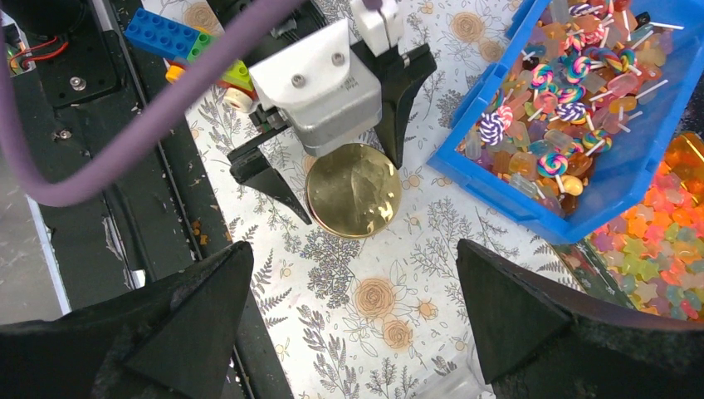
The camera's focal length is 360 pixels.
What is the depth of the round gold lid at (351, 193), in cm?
31.1
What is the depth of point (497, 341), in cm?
10.6
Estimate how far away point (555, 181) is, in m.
0.344
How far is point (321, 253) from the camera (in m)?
0.364
